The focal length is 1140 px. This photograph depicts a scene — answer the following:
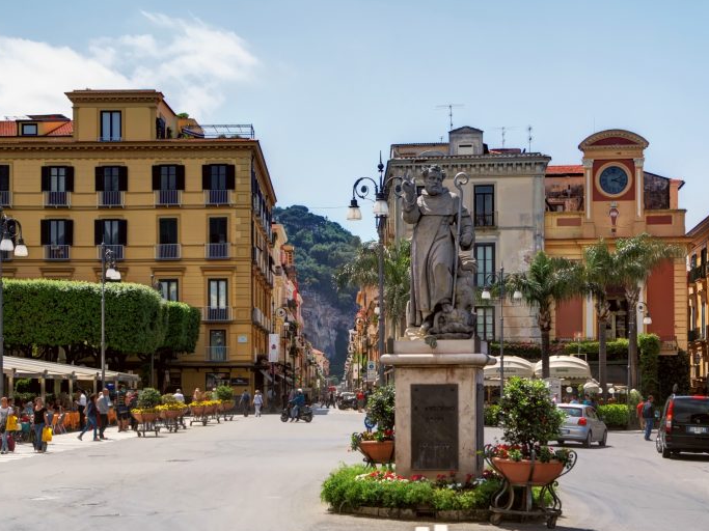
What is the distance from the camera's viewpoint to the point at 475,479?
49.9ft

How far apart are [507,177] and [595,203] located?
545cm

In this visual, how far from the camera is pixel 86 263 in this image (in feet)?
230

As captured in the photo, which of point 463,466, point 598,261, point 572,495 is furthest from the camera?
point 598,261

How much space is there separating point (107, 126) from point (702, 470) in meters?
52.2

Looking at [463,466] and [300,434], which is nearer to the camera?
[463,466]

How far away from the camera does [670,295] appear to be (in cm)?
6642

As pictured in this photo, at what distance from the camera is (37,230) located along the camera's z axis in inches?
2765

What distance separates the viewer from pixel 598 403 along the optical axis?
168 feet

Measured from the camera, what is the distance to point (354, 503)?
14.9 m

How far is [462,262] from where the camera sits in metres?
16.2

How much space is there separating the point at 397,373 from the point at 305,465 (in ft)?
32.9

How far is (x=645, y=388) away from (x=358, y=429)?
23.3 meters

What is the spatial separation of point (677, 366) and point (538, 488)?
52.9 m

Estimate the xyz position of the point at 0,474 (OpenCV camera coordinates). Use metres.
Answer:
(-7.13, 4.21, 22.99)

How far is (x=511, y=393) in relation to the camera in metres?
14.4

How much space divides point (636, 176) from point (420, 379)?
177 feet

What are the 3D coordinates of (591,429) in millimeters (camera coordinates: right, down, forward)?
(7143, 4966, 34190)

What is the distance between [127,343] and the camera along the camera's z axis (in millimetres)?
58088

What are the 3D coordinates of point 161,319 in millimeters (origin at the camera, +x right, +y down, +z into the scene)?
(-10363, 2926, 61170)

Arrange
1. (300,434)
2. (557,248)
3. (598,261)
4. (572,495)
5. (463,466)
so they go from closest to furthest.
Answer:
(463,466) → (572,495) → (300,434) → (598,261) → (557,248)

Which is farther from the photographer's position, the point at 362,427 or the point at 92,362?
the point at 92,362

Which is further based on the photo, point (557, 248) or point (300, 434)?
point (557, 248)
